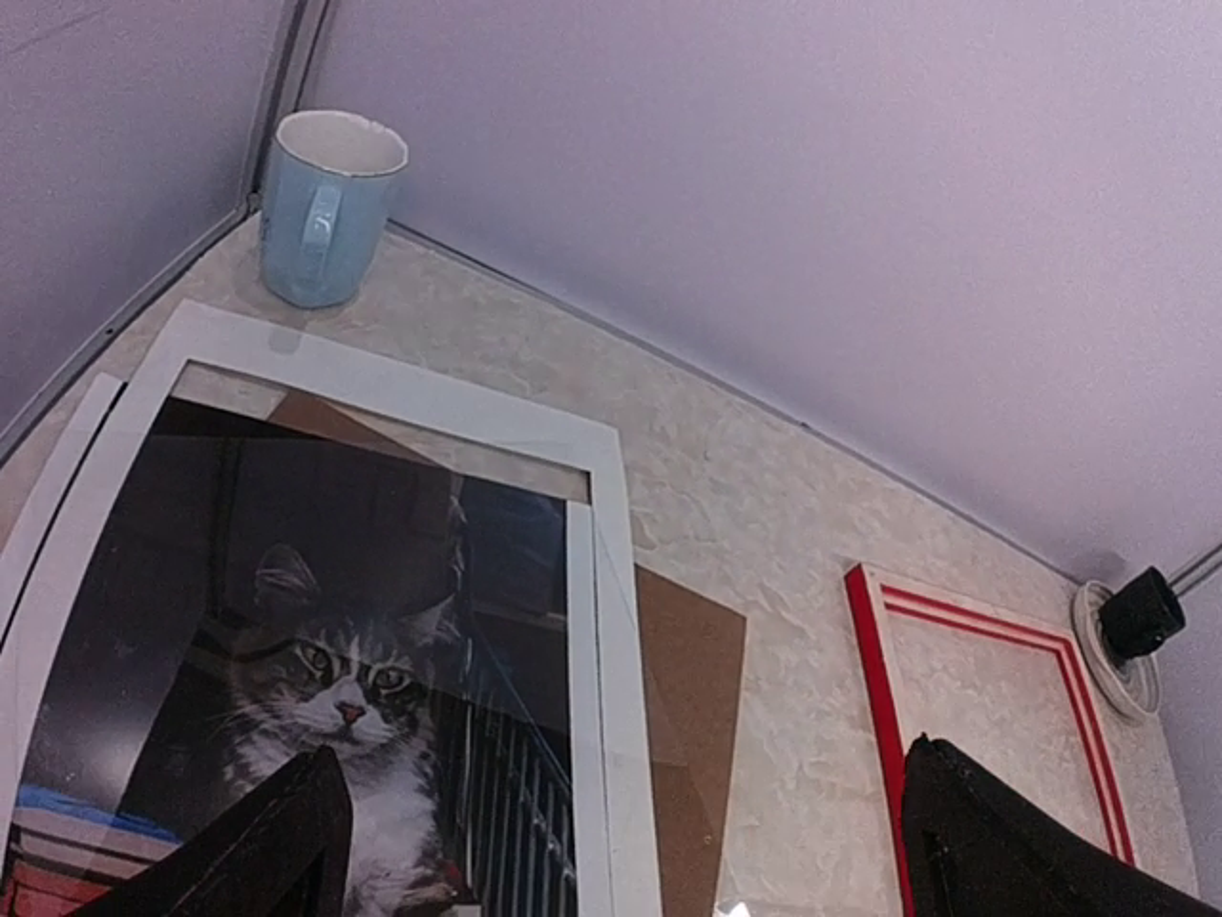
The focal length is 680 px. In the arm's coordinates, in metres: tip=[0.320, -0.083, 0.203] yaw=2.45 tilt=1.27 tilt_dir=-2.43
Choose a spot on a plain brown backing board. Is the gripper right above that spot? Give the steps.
Plain brown backing board: pixel (694, 640)
Spot straight below the gripper: (391, 898)
Gap right in the image: about 0.150 m
Gap up in the image: about 0.157 m
Image right, in the arm's axes = (cos(yaw), sin(yaw)) = (cos(2.45), sin(2.45)) = (-0.770, 0.638)
Image up, in the arm's axes = (-sin(yaw), cos(yaw)) = (-0.638, -0.770)
Move = gap right * image right + gap up * image up = 0.150 * (-0.770, 0.638) + 0.157 * (-0.638, -0.770) = (-0.216, -0.025) m
Goal = tip + move = (0.320, -0.083) + (-0.216, -0.025) = (0.104, -0.108) m
Length of the move = sqrt((-0.216)^2 + (-0.025)^2) = 0.217 m
Lined up (within 0.02 m)? 0.217 >= 0.02, so no
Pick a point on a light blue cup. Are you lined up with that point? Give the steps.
Light blue cup: pixel (329, 195)
Spot straight below the gripper: (391, 898)
Gap right in the image: about -0.119 m
Gap up in the image: about 0.294 m
Image right, in the arm's axes = (cos(yaw), sin(yaw)) = (cos(2.45), sin(2.45)) = (-0.770, 0.638)
Image up, in the arm's axes = (-sin(yaw), cos(yaw)) = (-0.638, -0.770)
Move = gap right * image right + gap up * image up = -0.119 * (-0.770, 0.638) + 0.294 * (-0.638, -0.770) = (-0.096, -0.302) m
Goal = tip + move = (0.320, -0.083) + (-0.096, -0.302) = (0.224, -0.385) m
Length of the move = sqrt((-0.096)^2 + (-0.302)^2) = 0.317 m
Lined up (within 0.02 m)? 0.317 >= 0.02, so no
